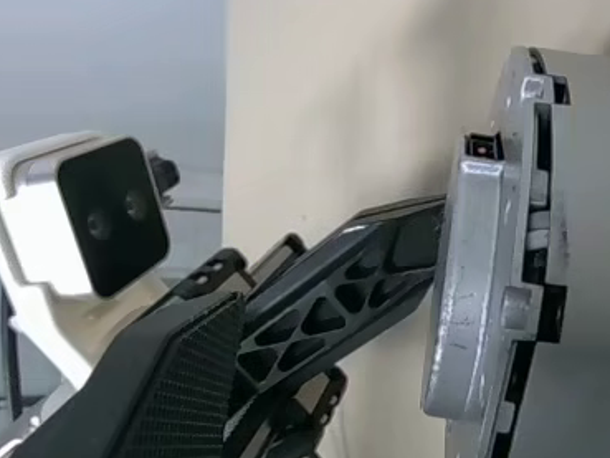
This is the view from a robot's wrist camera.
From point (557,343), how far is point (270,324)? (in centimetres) 9.0 cm
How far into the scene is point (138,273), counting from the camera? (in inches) 7.2 in
